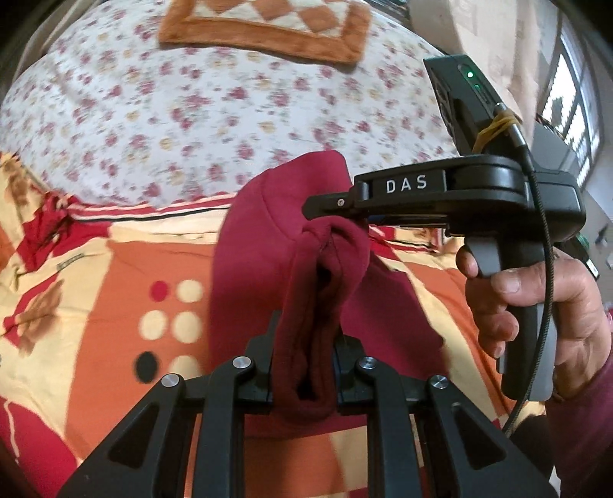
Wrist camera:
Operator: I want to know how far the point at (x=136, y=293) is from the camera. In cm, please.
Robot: Around 21.8 cm
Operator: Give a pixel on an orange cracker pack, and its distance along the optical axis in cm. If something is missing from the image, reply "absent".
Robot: absent
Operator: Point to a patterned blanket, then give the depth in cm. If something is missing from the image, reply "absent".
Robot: (x=114, y=276), 22.4 cm
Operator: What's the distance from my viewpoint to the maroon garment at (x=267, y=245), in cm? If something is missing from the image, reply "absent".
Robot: Around 14.8 cm
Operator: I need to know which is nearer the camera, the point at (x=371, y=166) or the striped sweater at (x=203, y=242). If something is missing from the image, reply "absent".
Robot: absent
